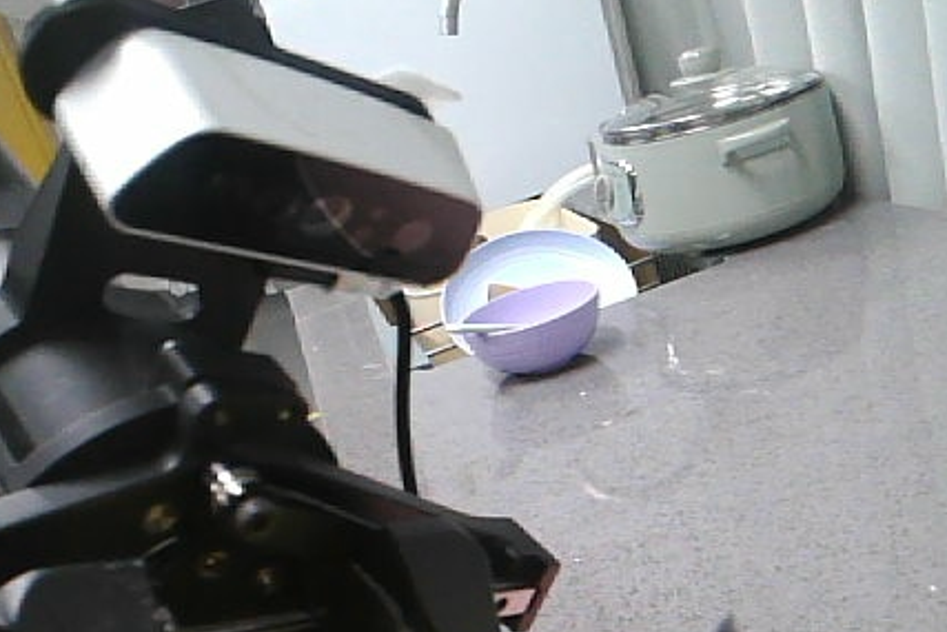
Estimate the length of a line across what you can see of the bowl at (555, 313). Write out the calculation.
Real span ≈ 11.8 cm
Opposite edges: (466, 340), (598, 318)
Span in pixels = √((598 − 466)² + (340 − 318)²) = 134 px
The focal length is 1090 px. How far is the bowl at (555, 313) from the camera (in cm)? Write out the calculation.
Distance = focal length × real span / span in pixels = 1090 × 11.8 / 134 = 96.0 cm
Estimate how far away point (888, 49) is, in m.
1.001
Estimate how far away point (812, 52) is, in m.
1.130
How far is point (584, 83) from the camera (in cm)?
169.5
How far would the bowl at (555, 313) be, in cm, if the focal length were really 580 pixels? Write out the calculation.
Distance = focal length × real span / span in pixels = 580 × 11.8 / 134 = 51.1 cm
